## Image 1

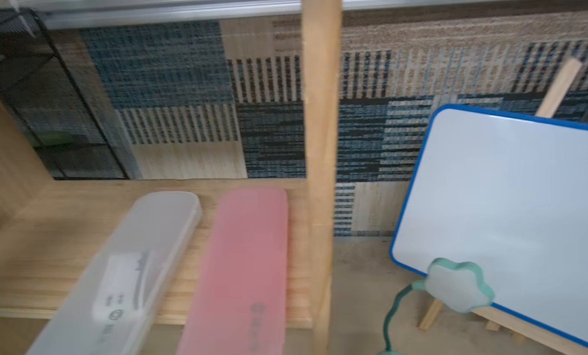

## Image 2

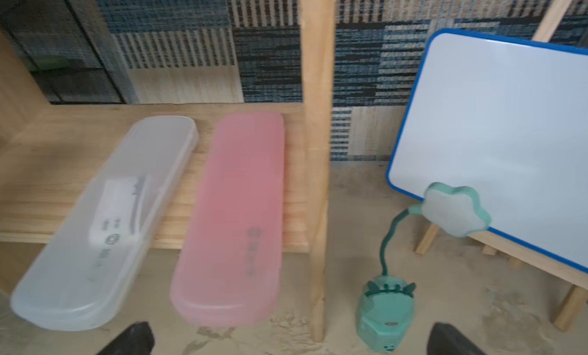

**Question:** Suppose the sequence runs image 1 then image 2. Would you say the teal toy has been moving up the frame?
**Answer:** yes

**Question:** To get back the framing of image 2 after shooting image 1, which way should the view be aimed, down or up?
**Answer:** down

